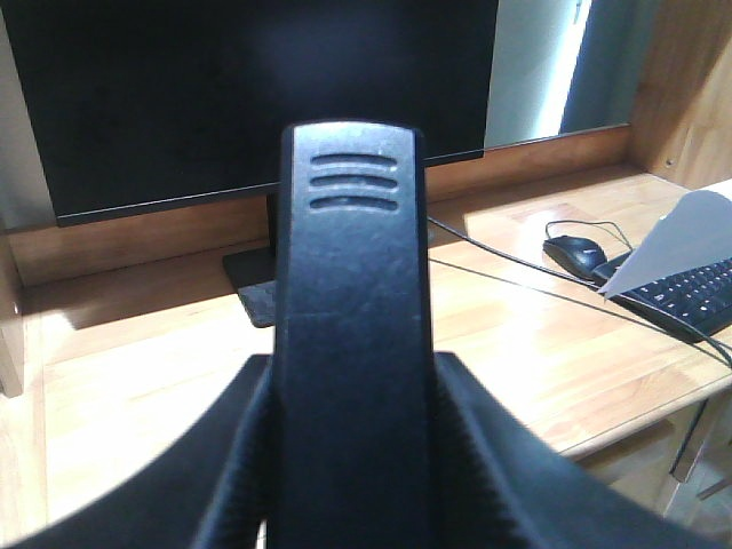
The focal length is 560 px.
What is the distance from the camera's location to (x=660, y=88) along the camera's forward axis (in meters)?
1.03

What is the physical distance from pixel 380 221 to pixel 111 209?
0.57m

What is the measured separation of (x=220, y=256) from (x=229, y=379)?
9.94 inches

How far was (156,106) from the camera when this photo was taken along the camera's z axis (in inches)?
23.04

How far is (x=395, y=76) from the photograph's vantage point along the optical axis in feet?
2.26

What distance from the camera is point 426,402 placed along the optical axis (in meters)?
0.09

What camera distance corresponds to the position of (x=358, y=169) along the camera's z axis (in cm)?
11.1

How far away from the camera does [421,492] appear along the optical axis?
0.07 meters

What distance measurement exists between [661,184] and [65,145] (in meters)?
0.94

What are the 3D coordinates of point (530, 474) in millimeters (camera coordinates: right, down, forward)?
(23, 29, 73)

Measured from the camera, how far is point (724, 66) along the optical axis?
0.91 meters

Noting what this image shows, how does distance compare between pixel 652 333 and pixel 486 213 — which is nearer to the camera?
pixel 652 333

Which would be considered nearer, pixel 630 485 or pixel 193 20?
pixel 193 20

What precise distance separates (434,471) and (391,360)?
2.7 centimetres

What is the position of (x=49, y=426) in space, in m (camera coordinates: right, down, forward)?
(-0.288, 0.168, 0.546)

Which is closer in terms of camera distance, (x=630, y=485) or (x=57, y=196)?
(x=57, y=196)

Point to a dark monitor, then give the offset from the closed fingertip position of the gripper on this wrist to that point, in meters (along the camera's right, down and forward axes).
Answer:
(229, 92), offset (-0.132, -0.201, 0.491)

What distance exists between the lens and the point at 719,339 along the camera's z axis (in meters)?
0.65
